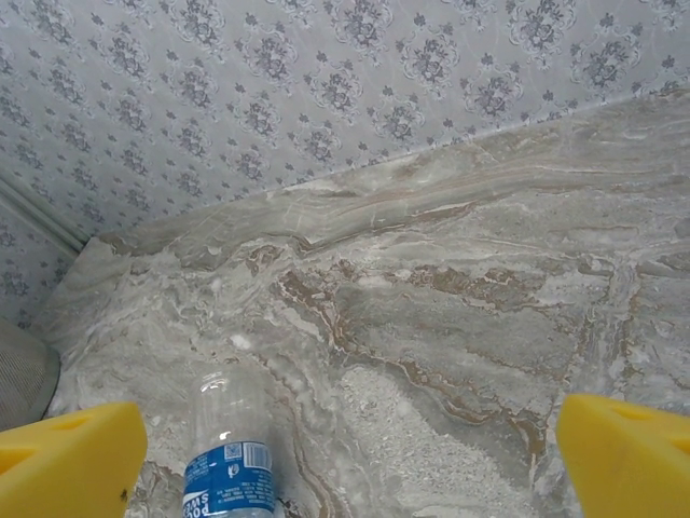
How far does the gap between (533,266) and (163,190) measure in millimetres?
575

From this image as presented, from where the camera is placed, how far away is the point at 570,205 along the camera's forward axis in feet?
1.283

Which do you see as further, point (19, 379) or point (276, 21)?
point (19, 379)

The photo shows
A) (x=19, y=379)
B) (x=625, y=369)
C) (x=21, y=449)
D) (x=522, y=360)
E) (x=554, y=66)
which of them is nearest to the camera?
(x=21, y=449)

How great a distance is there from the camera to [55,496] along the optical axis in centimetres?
6.8

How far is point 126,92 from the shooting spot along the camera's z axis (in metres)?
0.553

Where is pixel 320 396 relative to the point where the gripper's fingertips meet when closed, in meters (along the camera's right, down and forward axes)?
(-0.024, 0.085, 0.276)

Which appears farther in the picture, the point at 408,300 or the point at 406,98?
the point at 406,98

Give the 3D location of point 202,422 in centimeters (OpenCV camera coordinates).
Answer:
(-13.9, 15.7, 40.2)

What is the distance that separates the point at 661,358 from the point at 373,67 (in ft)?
1.306

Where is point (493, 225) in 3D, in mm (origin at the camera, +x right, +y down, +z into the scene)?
(144, -34, 414)

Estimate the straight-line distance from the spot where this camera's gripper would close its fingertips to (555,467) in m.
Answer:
0.239

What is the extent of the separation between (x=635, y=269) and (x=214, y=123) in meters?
0.514

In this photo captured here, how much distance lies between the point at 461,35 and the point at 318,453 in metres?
0.436

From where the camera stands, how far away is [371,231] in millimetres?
479

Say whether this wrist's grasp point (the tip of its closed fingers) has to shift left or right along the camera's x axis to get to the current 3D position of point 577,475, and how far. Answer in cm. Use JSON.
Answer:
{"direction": "right", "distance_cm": 4.7}

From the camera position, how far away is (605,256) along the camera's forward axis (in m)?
0.345

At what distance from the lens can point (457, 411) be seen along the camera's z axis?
1.028 feet

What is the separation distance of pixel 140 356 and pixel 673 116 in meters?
0.629

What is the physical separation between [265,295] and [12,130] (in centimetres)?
49.9

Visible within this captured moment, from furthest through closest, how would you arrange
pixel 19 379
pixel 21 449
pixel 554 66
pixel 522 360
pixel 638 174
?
pixel 19 379
pixel 554 66
pixel 638 174
pixel 522 360
pixel 21 449

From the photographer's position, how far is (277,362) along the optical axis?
41.3 centimetres

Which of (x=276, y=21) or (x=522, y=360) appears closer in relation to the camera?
(x=522, y=360)

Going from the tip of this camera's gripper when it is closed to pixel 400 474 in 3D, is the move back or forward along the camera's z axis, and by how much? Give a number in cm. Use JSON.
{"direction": "forward", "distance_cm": 20.9}

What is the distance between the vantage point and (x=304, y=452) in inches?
13.44

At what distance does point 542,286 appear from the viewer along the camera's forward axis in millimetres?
351

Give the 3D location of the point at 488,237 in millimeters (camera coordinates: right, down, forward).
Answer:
(137, -21, 406)
